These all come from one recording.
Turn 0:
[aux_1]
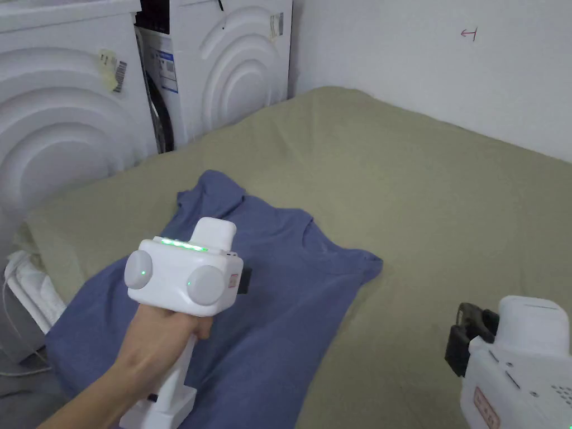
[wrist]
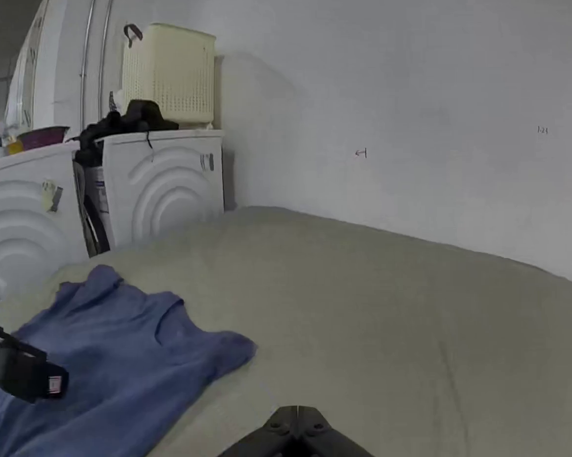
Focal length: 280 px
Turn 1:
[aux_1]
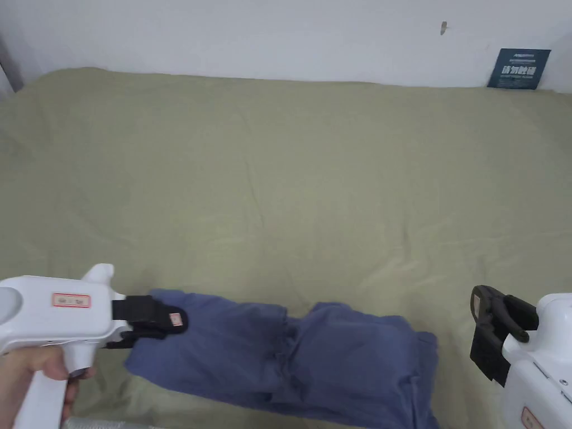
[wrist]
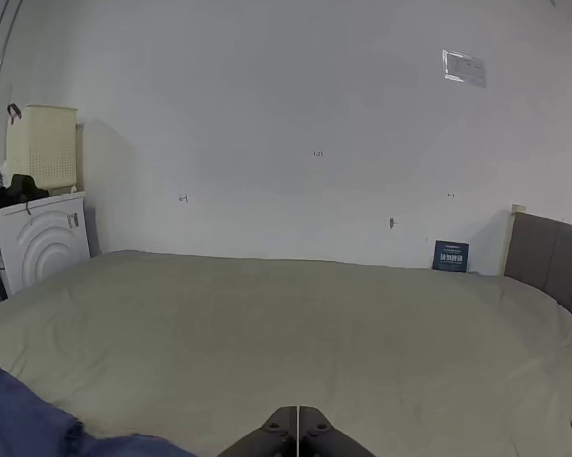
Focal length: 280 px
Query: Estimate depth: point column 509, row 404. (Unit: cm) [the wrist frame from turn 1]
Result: It's about 30.2 cm away.
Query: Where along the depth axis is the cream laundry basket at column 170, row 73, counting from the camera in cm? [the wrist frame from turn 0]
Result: Estimated at 100.1 cm.
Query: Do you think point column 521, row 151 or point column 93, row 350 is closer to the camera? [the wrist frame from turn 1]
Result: That's point column 93, row 350.
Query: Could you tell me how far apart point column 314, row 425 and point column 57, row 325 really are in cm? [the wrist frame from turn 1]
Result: Estimated: 79.2 cm.
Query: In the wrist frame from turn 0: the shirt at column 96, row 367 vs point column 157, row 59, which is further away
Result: My answer is point column 157, row 59.
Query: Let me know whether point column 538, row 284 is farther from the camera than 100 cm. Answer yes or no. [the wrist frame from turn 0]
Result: no
